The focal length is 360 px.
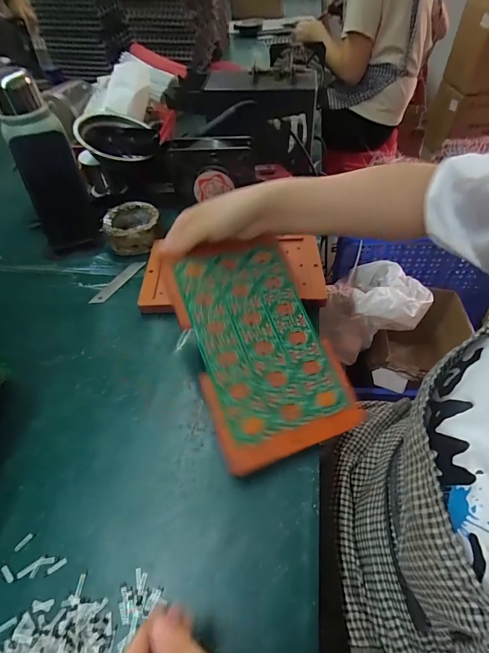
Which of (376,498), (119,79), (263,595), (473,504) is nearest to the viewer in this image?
(473,504)

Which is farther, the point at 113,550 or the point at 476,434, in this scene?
the point at 113,550

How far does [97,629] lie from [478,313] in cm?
125.4

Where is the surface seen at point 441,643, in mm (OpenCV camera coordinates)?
(153, 247, 259)

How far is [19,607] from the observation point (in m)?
0.26

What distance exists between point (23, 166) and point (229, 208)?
0.31 m

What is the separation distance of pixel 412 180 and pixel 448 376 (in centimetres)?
23.1

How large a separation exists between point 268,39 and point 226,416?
1.72m

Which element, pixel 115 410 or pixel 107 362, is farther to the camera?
pixel 107 362

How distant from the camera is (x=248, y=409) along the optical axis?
326 mm

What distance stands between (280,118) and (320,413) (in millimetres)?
503

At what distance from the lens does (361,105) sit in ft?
4.03

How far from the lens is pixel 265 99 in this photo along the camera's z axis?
0.59 m

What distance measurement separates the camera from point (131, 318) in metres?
0.47

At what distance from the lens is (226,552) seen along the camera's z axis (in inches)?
11.14

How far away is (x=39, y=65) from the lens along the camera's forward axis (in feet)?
3.78

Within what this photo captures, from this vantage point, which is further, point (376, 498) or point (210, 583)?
point (376, 498)

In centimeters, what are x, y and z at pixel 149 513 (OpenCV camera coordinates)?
(-8.1, 16.1, 30.4)

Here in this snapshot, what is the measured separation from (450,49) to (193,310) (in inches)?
97.08

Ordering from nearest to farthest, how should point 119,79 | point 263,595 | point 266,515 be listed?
point 263,595 → point 266,515 → point 119,79

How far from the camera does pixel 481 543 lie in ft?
0.61

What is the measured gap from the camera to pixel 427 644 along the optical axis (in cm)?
26.7

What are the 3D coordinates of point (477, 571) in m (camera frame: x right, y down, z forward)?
(0.126, 0.133, 0.183)
